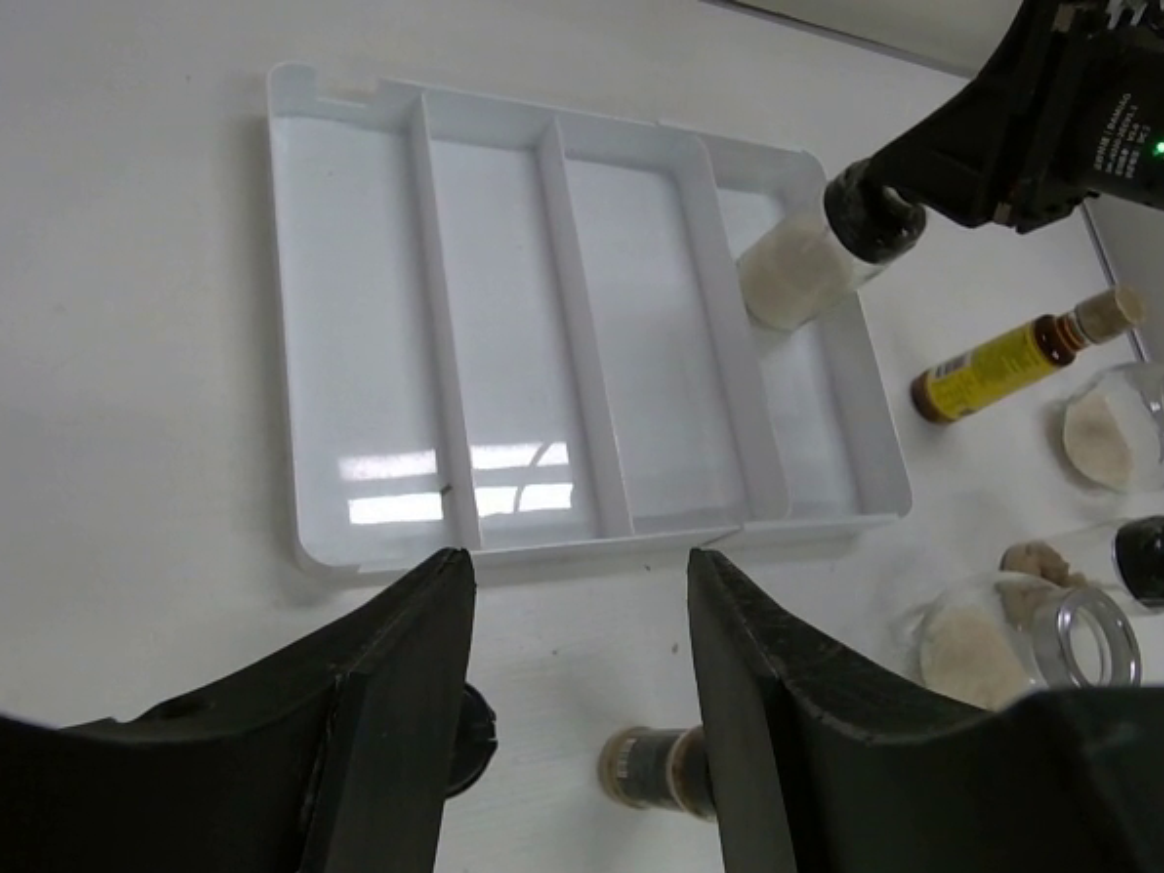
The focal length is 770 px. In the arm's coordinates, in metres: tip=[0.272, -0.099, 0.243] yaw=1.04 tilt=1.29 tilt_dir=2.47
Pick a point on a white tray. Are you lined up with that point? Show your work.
White tray: at (532, 372)
Where the gripper would land if it went straight down: (384, 685)
Error right in the image: about 0.064 m
Error up in the image: about 0.173 m
Image right, in the arm's axes = (cos(yaw), sin(yaw)) = (cos(1.04), sin(1.04)) = (0.506, 0.862)
Image up, in the arm's axes = (-sin(yaw), cos(yaw)) = (-0.862, 0.506)
Move = error right * image right + error up * image up = 0.064 * (0.506, 0.862) + 0.173 * (-0.862, 0.506) = (-0.117, 0.143) m
New position = tip + move = (0.272, -0.099) + (-0.117, 0.143) = (0.155, 0.044) m
Distance to move = sqrt((-0.117)^2 + 0.143^2) = 0.185 m
Lined up (within 0.02 m)? 0.185 >= 0.02, so no
